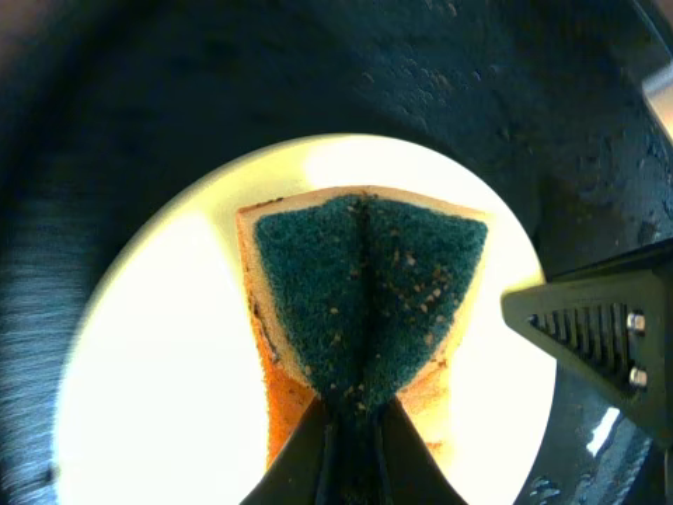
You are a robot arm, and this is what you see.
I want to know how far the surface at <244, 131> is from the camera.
15.7 cm
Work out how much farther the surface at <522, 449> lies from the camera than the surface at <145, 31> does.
7.2 cm
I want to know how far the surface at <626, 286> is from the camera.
13.6 cm
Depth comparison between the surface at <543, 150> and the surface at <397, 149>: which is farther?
The surface at <543, 150>
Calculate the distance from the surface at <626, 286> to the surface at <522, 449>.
11.4 cm
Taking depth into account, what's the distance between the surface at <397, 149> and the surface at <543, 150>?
8.5 cm
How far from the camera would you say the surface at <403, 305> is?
8.8 cm
